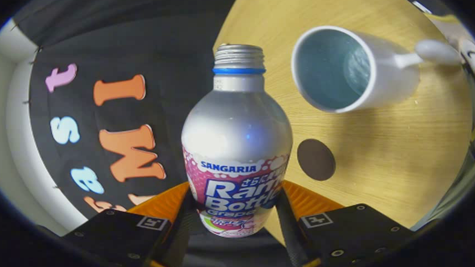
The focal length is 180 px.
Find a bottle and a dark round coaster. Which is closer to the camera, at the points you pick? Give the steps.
Bottle: at (237, 131), depth ≈ 7.7 cm
Dark round coaster: at (315, 159), depth ≈ 22.0 cm
Compare the depths: 7.7 < 22.0
Answer: bottle
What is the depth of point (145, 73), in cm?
64.9
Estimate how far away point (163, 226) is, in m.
0.066
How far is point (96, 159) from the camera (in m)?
0.646
